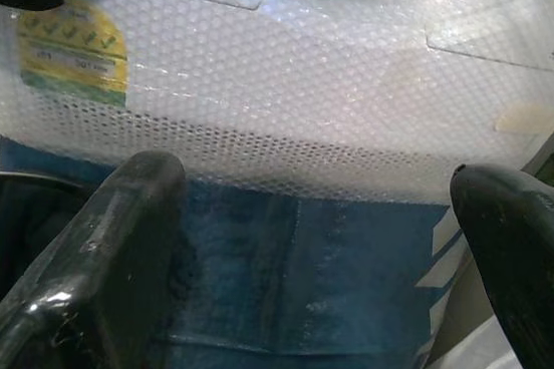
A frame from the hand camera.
Could you tell me whether the yellow sticker at pixel (72, 46) would fit into a gap 6 cm wide?
[A] No
[B] Yes
Answer:
A
